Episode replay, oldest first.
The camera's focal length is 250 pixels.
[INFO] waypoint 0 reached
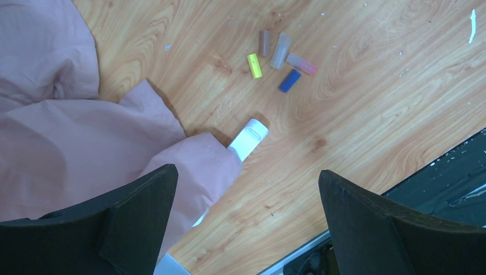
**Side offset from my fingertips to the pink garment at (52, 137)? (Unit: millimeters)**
left 273

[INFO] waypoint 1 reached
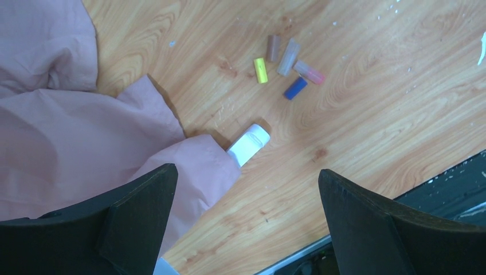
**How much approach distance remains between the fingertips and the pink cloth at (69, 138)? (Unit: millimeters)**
132

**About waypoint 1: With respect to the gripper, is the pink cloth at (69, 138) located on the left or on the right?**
left

